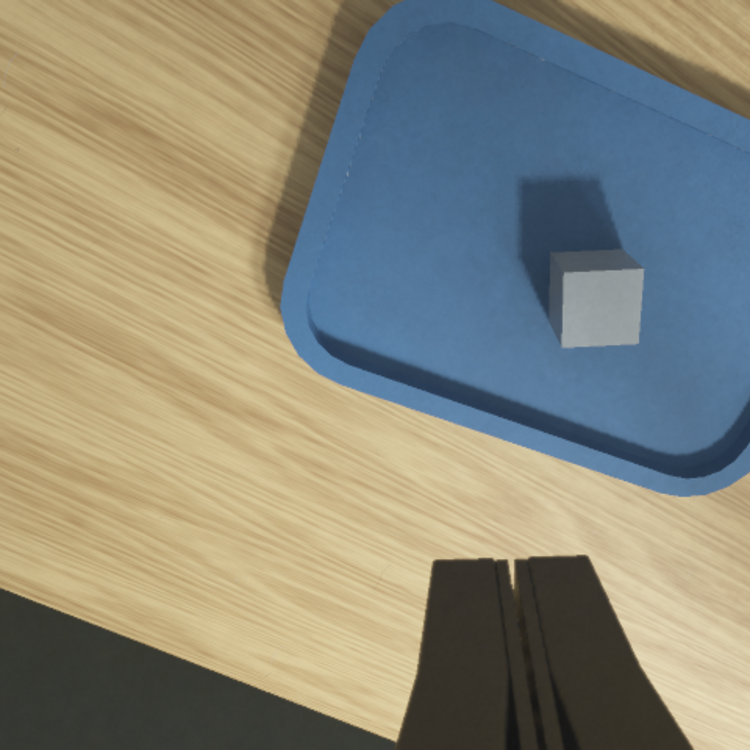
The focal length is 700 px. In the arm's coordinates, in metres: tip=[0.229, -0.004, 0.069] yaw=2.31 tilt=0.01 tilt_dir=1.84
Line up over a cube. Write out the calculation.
Cube: at (596, 297)
Going straight down, the gripper lands at: (462, 312)
Error right in the image: about 0.038 m
Error up in the image: about 0.012 m
Image right, in the arm's axes = (cos(yaw), sin(yaw)) = (cos(2.31), sin(2.31)) = (-0.674, 0.739)
Image up, in the arm's axes = (-sin(yaw), cos(yaw)) = (-0.739, -0.674)
Move = error right * image right + error up * image up = 0.038 * (-0.674, 0.739) + 0.012 * (-0.739, -0.674) = (-0.034, 0.020) m
Goal = tip + move = (0.229, -0.004) + (-0.034, 0.020) = (0.195, 0.016) m
Length of the move = sqrt((-0.034)^2 + 0.020^2) = 0.039 m
Lined up before the move (within 0.02 m)? 0.039 >= 0.02, so no
